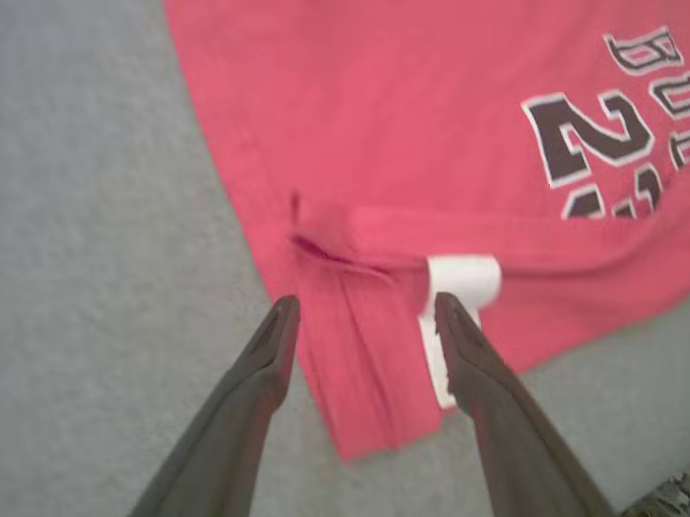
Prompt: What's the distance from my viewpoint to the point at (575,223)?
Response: I'd estimate 5.9 inches.

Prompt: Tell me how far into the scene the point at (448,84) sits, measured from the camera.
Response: 6.4 inches, roughly.

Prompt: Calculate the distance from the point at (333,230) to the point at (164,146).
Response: I get 2.7 inches.

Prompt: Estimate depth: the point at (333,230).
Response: That's 4.9 inches.

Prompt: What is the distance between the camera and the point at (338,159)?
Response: 5.7 inches from the camera.

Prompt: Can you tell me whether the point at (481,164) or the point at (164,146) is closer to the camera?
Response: That would be the point at (164,146).

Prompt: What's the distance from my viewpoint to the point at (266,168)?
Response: The depth is 5.4 inches.

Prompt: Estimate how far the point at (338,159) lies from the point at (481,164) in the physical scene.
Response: About 2.6 inches apart.

